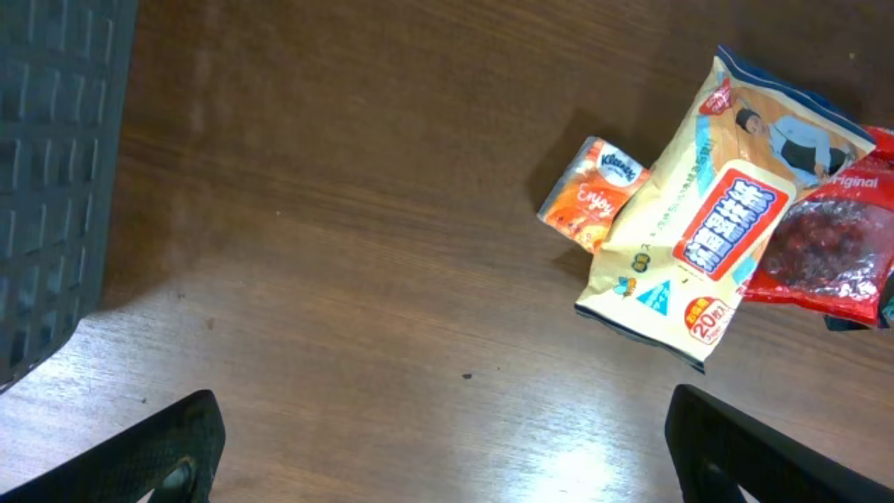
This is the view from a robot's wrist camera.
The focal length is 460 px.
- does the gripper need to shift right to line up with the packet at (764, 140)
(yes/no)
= Yes.
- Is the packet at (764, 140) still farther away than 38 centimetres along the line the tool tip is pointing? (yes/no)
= No.
